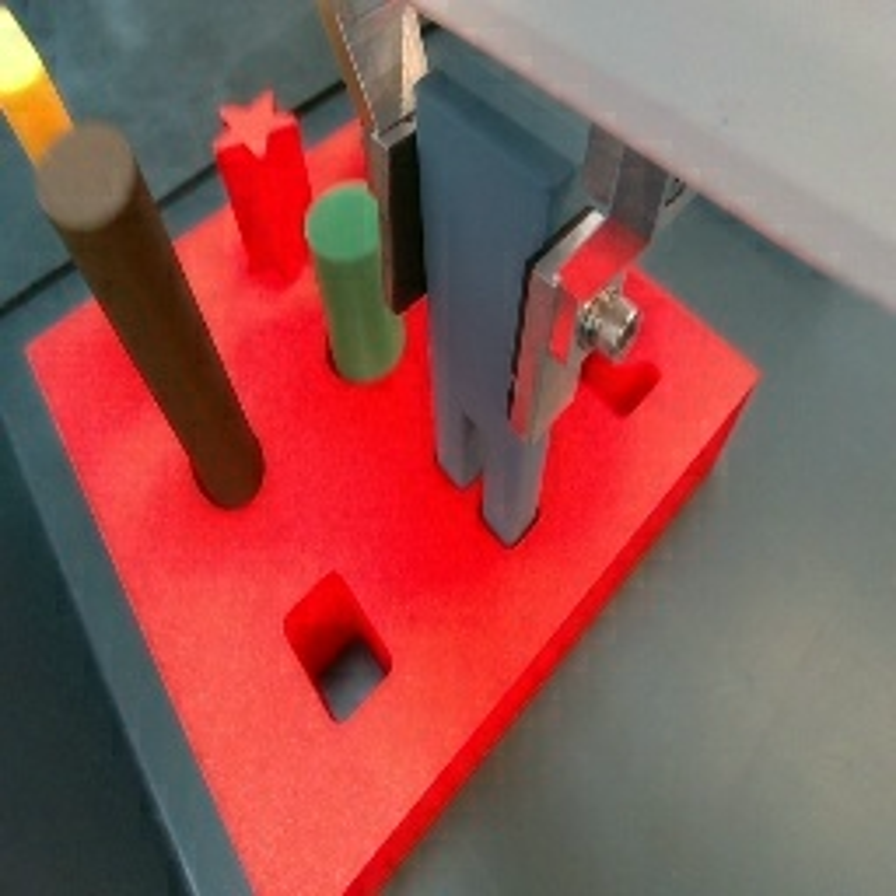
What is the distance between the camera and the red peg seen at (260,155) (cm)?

Roughly 22 centimetres

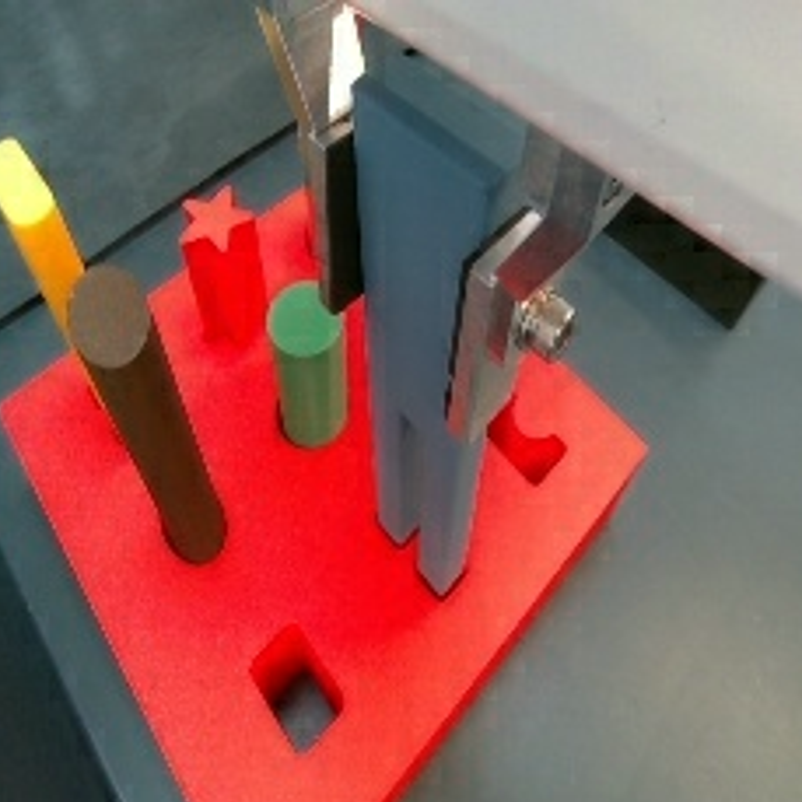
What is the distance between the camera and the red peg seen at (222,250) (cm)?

Roughly 25 centimetres

